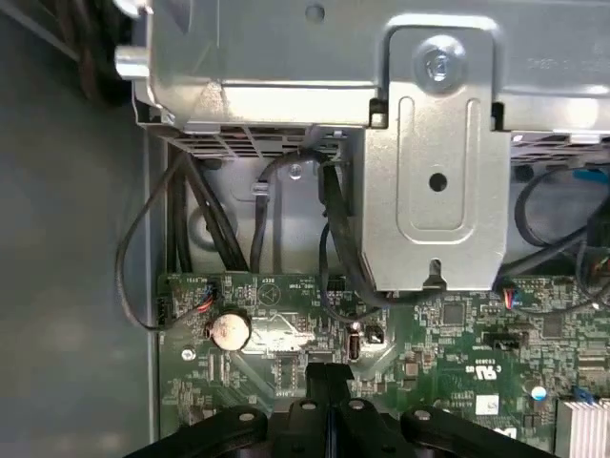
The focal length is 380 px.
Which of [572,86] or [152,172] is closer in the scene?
[572,86]

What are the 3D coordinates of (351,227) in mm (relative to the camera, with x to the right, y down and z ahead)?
(17, -2, 134)

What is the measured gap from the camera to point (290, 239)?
8.66 inches

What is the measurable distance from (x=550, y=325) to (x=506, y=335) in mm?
27

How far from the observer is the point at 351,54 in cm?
11.5

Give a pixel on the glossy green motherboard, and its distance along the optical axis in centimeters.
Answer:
(428, 337), 21.2 centimeters

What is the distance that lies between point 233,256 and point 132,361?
0.241ft

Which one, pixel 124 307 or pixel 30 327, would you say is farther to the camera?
pixel 124 307

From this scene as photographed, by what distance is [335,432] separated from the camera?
0.109 m

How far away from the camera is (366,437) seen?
9.0cm

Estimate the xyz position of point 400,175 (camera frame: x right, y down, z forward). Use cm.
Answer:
(3.1, -1.9, 12.2)

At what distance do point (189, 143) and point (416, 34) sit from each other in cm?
9.9

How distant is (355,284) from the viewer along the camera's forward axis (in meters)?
0.139

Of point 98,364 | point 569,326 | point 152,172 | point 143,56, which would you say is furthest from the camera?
point 569,326

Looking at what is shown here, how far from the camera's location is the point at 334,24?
0.113 meters

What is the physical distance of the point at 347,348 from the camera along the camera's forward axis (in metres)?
0.200

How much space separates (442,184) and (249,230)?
0.409 feet

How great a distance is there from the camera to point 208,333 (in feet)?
0.677
